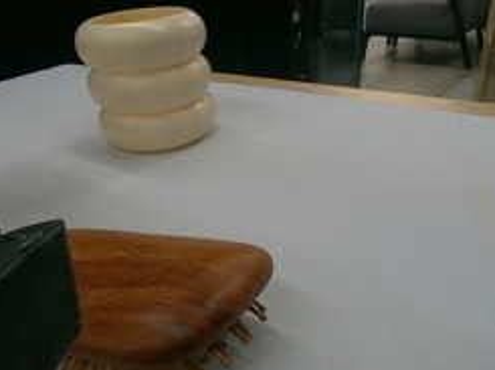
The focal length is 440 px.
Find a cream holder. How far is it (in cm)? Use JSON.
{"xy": [144, 77], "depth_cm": 33.4}
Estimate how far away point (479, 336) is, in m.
0.180
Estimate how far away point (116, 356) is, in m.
0.144
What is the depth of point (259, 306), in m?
0.190
